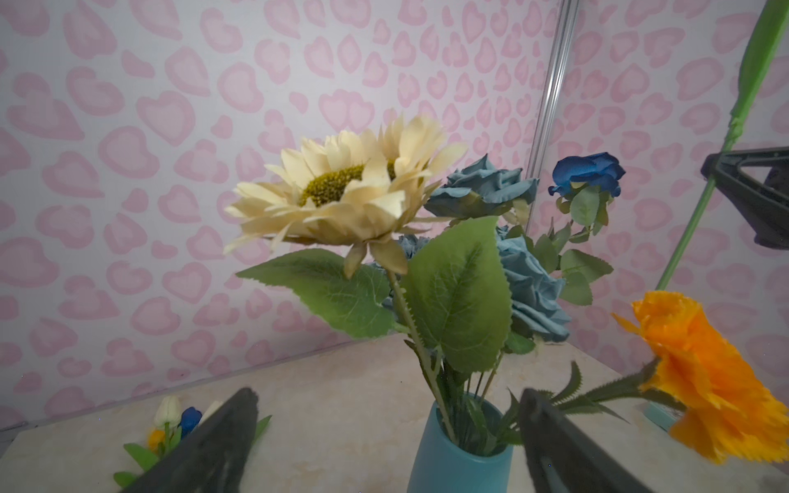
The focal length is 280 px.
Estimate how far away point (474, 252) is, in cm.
15.3
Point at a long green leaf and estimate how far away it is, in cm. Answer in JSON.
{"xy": [456, 284], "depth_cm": 15.7}
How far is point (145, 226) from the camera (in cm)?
45.7
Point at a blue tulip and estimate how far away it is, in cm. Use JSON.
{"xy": [598, 170], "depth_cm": 30.1}
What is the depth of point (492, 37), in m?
0.68
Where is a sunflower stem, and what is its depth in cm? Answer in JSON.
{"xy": [401, 303], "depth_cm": 15.7}
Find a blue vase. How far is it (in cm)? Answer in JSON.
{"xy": [448, 469], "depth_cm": 22.5}
